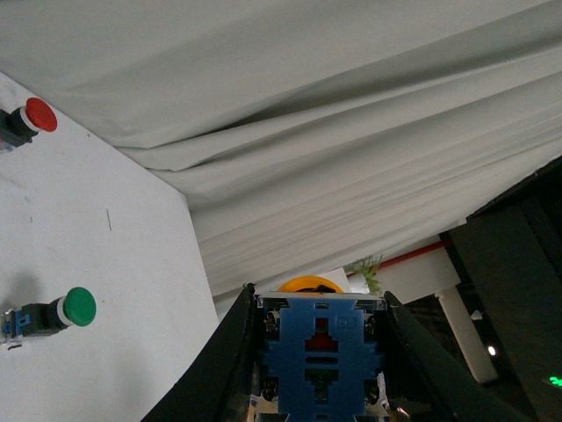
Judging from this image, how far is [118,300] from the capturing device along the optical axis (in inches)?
20.08

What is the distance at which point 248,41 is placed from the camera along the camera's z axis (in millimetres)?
486

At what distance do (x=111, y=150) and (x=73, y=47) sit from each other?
0.23m

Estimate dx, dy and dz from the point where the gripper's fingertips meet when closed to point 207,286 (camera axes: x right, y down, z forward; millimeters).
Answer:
(-182, 144, 728)

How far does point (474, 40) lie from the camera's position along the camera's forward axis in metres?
0.61

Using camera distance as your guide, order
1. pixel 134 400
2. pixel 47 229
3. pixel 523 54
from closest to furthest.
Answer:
pixel 47 229 → pixel 134 400 → pixel 523 54

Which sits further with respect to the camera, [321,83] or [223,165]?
[223,165]

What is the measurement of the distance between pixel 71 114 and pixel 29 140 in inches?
6.32

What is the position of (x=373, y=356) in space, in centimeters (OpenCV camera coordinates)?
(2.2, 3.3, 8.2)

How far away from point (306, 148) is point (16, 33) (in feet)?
1.66

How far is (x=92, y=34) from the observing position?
0.41 m

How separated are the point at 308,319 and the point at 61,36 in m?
0.47

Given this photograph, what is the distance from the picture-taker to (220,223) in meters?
0.95

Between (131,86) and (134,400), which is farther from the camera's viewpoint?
(131,86)

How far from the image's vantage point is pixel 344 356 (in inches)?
3.24

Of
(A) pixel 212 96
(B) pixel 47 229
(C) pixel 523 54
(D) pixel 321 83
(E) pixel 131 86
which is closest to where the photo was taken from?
(B) pixel 47 229

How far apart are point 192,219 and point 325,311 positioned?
2.835ft

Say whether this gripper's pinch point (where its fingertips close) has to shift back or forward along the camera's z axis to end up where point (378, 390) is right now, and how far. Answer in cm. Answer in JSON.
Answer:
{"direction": "back", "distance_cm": 1.8}

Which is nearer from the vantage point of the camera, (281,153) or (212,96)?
(212,96)

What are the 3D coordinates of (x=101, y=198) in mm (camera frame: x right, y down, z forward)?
(-284, -28, 552)

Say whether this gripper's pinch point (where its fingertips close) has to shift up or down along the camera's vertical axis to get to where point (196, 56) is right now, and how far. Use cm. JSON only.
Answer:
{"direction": "up", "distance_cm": 24.2}

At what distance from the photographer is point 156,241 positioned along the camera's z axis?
0.68m

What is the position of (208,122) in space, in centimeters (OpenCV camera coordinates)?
(-12.8, -16.6, 62.1)

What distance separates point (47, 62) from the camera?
437mm

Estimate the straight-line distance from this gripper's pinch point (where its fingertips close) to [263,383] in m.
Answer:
0.03

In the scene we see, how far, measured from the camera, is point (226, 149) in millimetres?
696

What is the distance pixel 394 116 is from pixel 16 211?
66.6cm
